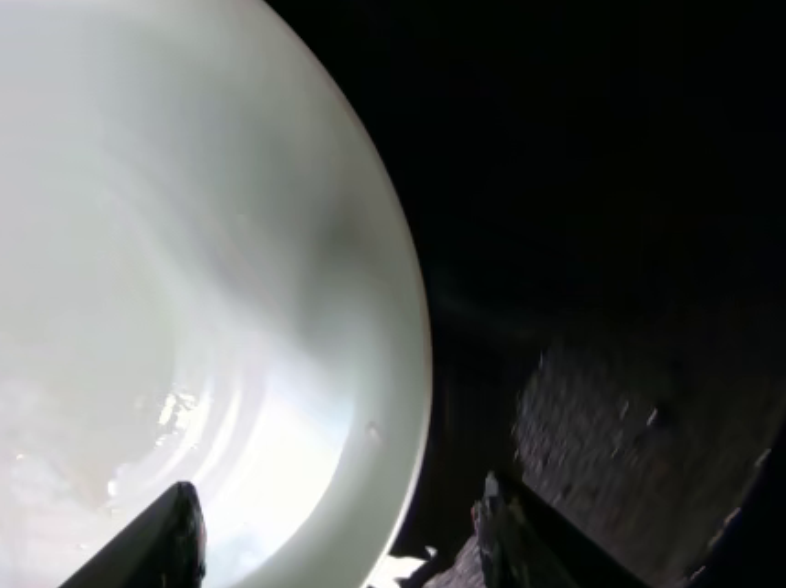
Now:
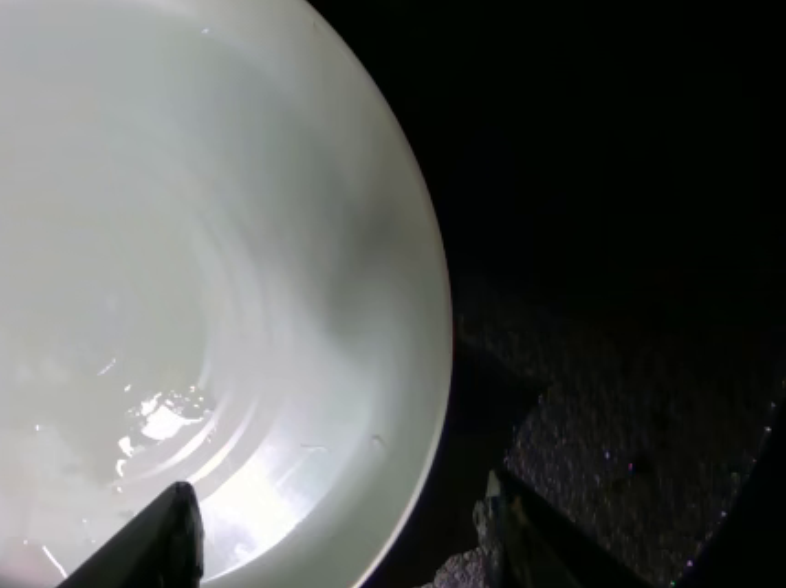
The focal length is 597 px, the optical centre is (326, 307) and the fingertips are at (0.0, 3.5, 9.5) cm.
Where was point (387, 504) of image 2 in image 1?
[388, 492]
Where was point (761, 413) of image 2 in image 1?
out of view
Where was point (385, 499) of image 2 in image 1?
[386, 486]
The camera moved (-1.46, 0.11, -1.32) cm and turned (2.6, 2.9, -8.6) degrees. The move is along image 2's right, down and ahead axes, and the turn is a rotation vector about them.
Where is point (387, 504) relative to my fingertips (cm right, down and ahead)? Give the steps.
Same point in image 1: (388, 492)
Lens distortion: small
Corrected for the turn = (388, 492) rotated by (-2.6, -2.9, 8.6) degrees = (328, 527)
Parallax in x = 328 - 387 = -59 px
Pixels from centre = 328 - 326 = 2 px
Depth = (focal length * move right - pixels from centre * move ahead) / parallax = (597 * (-1.46) - 2 * (-1.32)) / (-59) = (-871.62 - (-2.64)) / (-59) = -868.98 / (-59) = 14.7 cm
Right of the camera = (x - centre x) * depth / focal length = (387 - 326) * 14.7 / 597 = 1.5 cm
Down from the camera = (y - centre y) * depth / focal length = (504 - 307) * 14.7 / 597 = 4.9 cm
Offset = (right, down, depth) - fingertips = (1.5, 4.9, 14.7) - (0.0, 3.5, 9.5) = (1.5, 1.4, 5.2) cm
Between the fingers? no
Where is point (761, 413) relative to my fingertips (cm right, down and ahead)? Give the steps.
Same point in image 1: out of view, so can't triangulate
Depth by eye ~ 14.2 cm
Right of the camera ~ 10.5 cm
Down from the camera ~ 2.6 cm
Offset = (right, down, depth) - fingertips = (10.5, 2.6, 14.2) - (0.0, 3.5, 9.5) = (10.5, -0.9, 4.7) cm
Between the fingers? no
